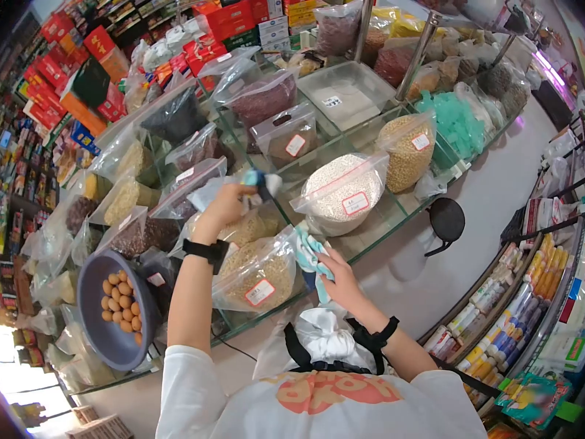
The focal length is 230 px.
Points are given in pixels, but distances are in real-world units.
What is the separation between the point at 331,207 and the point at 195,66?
1573 mm

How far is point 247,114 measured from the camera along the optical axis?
586mm

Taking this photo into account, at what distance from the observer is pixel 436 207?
1.125 metres

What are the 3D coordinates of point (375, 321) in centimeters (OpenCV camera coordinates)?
(15.5, 19.3, 37.2)

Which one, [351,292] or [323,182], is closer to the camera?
[351,292]

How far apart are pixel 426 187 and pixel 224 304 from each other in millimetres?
640

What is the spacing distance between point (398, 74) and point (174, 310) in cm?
110.9

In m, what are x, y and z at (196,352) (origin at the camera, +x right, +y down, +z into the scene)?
(-0.142, 0.195, 0.266)

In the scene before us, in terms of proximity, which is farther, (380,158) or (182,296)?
(380,158)

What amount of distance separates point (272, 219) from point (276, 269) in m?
0.274

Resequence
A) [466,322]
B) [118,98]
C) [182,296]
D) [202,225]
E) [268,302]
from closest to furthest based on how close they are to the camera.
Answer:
[182,296], [202,225], [268,302], [466,322], [118,98]

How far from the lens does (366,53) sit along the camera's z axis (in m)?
0.698

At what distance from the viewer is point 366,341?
39.8cm

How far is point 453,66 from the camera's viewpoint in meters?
0.693

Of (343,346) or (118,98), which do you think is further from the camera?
(118,98)

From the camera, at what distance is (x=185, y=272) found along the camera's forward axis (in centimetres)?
33.4

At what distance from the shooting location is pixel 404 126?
0.550 meters

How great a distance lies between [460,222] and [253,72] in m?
1.369

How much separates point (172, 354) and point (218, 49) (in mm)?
1802

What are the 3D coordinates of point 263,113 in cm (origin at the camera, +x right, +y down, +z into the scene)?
(-8.5, -30.0, 58.9)

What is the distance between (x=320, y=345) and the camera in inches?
15.44

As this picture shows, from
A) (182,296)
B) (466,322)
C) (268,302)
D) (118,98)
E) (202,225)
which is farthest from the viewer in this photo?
(118,98)

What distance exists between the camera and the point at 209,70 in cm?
71.1
